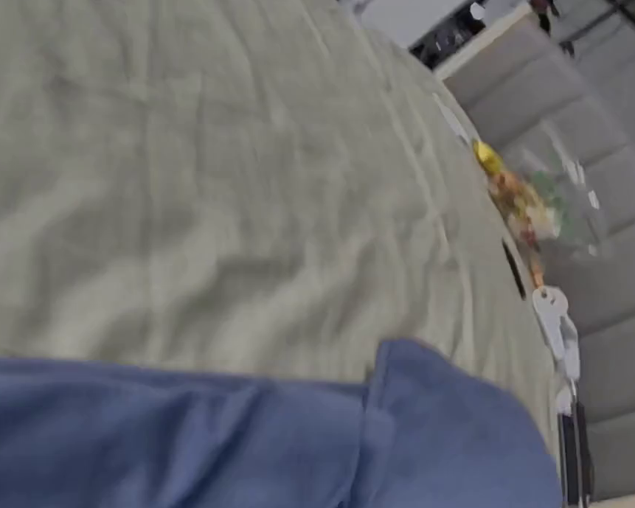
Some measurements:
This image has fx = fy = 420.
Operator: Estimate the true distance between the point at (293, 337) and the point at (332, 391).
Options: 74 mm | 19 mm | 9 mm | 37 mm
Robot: 37 mm
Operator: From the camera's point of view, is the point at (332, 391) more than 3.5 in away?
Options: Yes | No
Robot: Yes
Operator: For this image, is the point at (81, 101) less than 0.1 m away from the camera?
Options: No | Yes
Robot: No
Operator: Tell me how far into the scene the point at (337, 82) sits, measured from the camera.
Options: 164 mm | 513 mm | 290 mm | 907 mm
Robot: 513 mm
